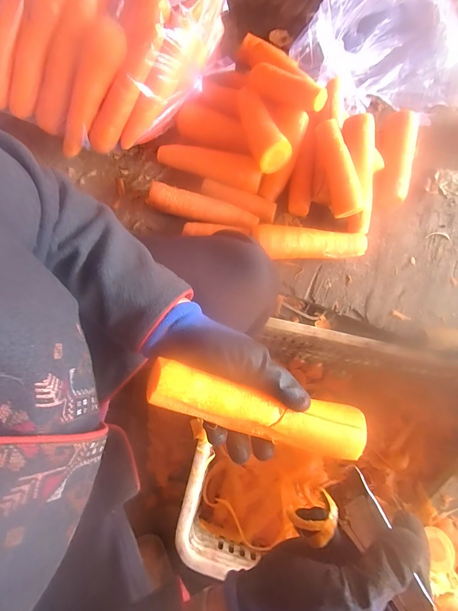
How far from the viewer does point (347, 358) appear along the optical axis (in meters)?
0.57

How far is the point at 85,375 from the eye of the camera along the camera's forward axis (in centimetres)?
24.8

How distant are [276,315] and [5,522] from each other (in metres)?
0.41

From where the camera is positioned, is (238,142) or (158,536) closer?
(238,142)

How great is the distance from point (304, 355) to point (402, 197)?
327mm

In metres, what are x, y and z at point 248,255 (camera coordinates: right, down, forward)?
(0.026, -0.067, 0.419)

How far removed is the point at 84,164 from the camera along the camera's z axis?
59.9 centimetres

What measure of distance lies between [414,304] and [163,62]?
1.728ft

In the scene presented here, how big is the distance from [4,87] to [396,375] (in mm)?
802

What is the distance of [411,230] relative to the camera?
0.53m

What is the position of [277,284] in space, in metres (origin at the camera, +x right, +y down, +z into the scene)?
(0.062, -0.028, 0.406)

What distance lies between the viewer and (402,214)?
0.54 m

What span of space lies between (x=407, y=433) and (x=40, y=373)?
57.8 centimetres

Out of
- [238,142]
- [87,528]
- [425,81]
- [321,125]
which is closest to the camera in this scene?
[87,528]

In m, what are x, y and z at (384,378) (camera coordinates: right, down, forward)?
(0.285, 0.135, 0.573)

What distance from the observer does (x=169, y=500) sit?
2.186ft

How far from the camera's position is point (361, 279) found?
51.2cm

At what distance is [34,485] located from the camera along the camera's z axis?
0.634 ft

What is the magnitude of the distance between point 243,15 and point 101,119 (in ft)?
1.66

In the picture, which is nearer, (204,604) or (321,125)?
(204,604)

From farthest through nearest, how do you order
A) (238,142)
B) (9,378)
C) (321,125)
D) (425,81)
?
(425,81)
(238,142)
(321,125)
(9,378)

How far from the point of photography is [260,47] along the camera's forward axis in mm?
610

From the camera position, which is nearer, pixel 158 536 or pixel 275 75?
pixel 275 75
